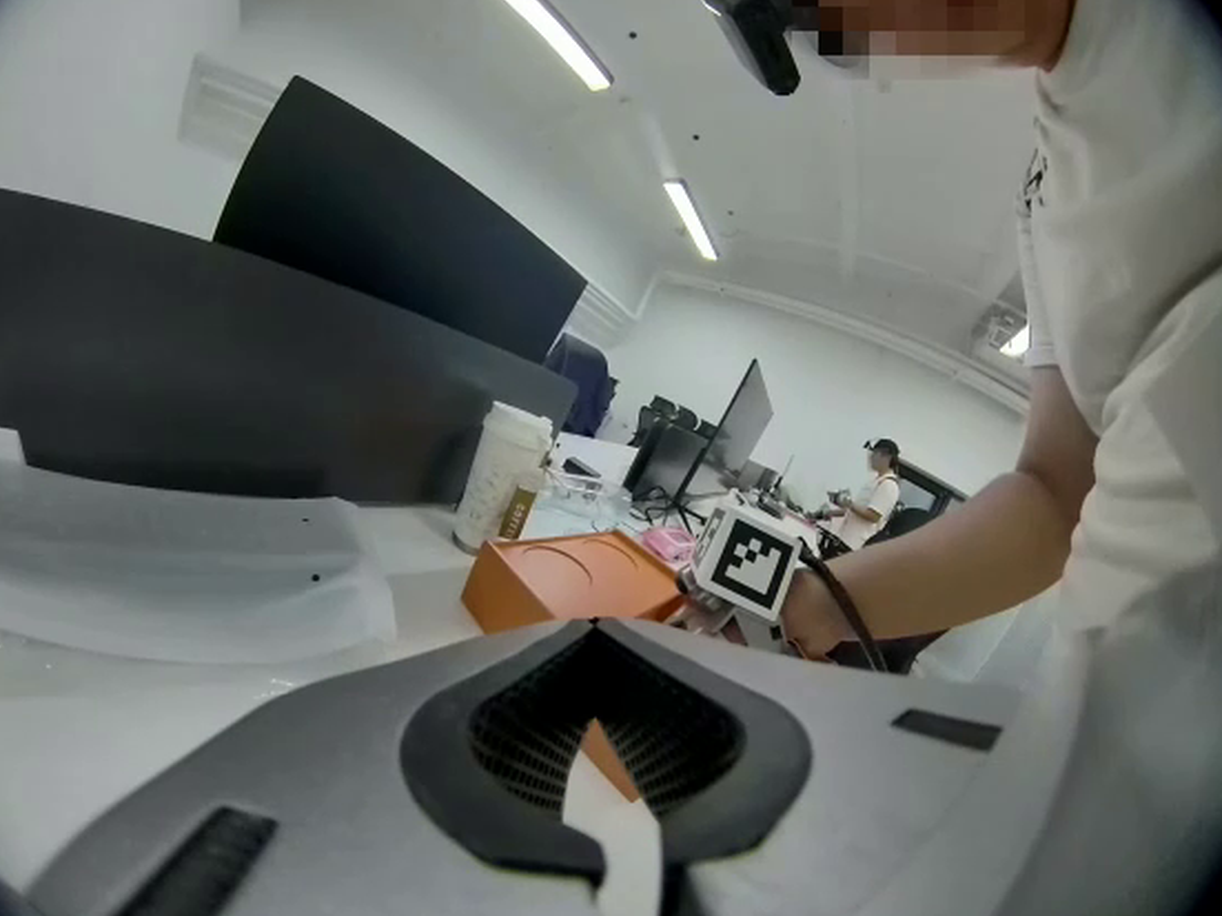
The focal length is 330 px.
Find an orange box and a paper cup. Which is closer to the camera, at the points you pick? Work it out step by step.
Orange box: at (566, 582), depth ≈ 33.5 cm
Paper cup: at (502, 469), depth ≈ 38.7 cm
Depths: 33.5 < 38.7
Closer to the camera: orange box
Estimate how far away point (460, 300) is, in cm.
52.3
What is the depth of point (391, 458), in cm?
39.5
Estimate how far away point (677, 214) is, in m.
3.607
